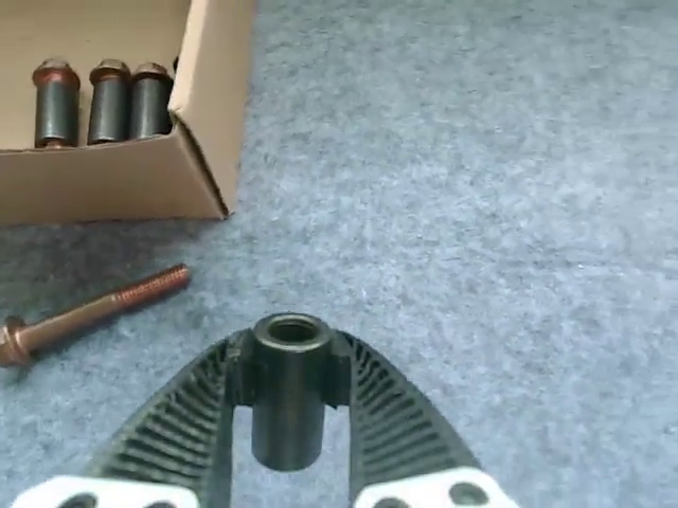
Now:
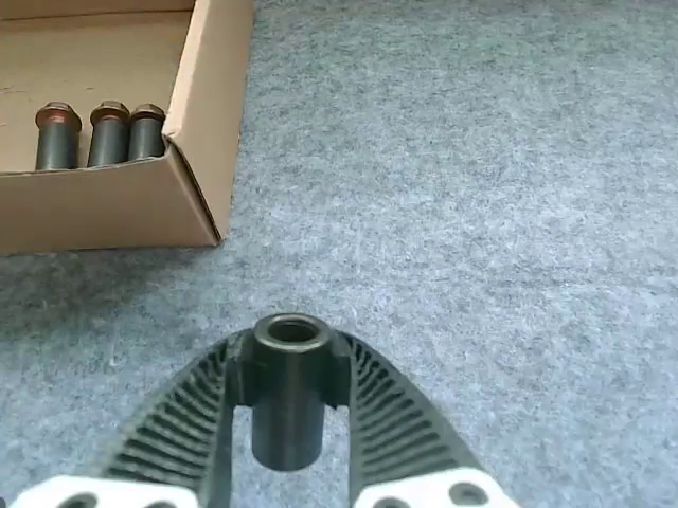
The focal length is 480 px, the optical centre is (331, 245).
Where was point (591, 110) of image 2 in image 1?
[620, 76]
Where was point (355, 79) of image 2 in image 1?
[370, 36]
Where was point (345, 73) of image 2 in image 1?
[360, 28]
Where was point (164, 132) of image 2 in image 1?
[171, 107]
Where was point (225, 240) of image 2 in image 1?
[232, 214]
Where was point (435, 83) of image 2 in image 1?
[456, 41]
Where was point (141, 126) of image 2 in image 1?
[143, 87]
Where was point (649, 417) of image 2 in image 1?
[653, 402]
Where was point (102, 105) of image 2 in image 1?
[101, 64]
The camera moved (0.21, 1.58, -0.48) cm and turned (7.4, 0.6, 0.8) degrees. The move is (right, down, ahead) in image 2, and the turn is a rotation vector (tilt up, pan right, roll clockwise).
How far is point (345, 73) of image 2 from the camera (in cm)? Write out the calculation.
Same point in image 1: (360, 28)
Lens distortion: small
Without the rotation = (360, 28) rotated by (-7.4, -0.6, -0.8) degrees = (351, 99)
Shift in y = 99 − 73 = 26 px
Pixels from centre = 99 − 245 = -146 px
Depth = (focal length × move down − pixels from centre × move ahead) ÷ shift = (480 × 1.58 − (-146) × (-0.48)) ÷ 26 = (758.4 − 70.08) ÷ 26 = 688.32 ÷ 26 = 26.5 cm
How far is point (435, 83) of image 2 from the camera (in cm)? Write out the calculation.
Same point in image 1: (456, 41)
Lens distortion: small
Without the rotation = (456, 41) rotated by (-7.4, -0.6, -0.8) degrees = (443, 110)
Shift in y = 110 − 83 = 27 px
Pixels from centre = 110 − 245 = -135 px
Depth = (focal length × move down − pixels from centre × move ahead) ÷ shift = (480 × 1.58 − (-135) × (-0.48)) ÷ 27 = (758.4 − 64.8) ÷ 27 = 693.6 ÷ 27 = 25.7 cm
